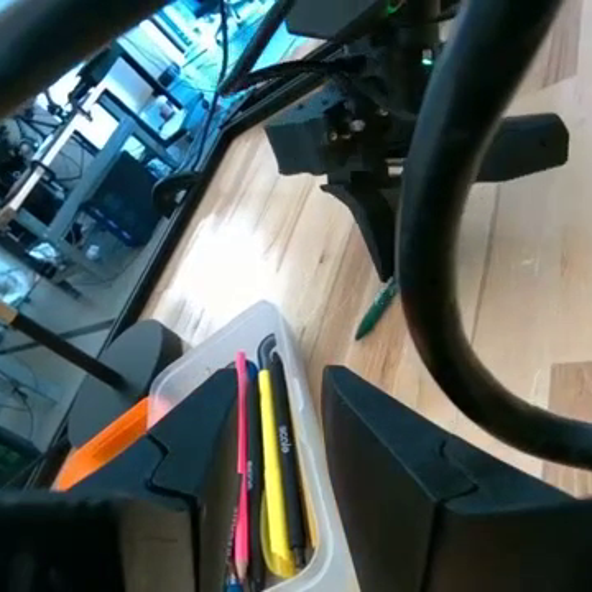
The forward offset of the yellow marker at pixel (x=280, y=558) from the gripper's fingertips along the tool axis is 13 centimeters.
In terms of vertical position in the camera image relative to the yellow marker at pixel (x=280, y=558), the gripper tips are further up.
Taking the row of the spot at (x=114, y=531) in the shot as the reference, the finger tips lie above it.
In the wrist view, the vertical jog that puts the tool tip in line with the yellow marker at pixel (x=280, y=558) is 17 centimeters down.
